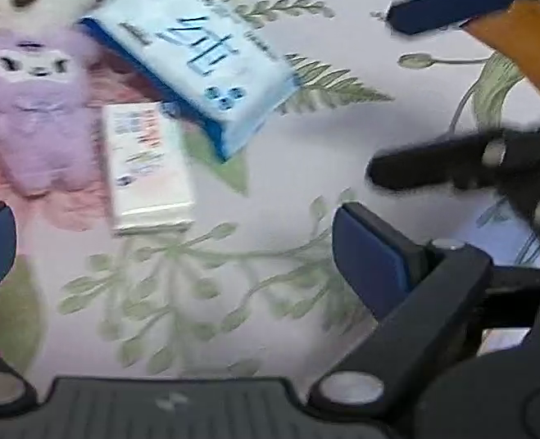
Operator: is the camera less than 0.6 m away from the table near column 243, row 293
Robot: yes
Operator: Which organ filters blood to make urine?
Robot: The kidney
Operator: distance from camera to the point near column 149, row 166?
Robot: It's about 0.322 m away.
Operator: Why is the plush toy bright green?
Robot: It isn't green; it's purple.
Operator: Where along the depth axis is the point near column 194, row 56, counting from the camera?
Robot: Roughly 0.354 m.
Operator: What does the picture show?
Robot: A robot gripper's dark fingers over a leaf-patterned surface with a purple plush toy, a small white box and a blue and white packet.
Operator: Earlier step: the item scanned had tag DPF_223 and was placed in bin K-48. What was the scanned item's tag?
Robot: The scanned item's tag was DPF_223.
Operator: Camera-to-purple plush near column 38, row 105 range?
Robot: It's about 0.310 m away.
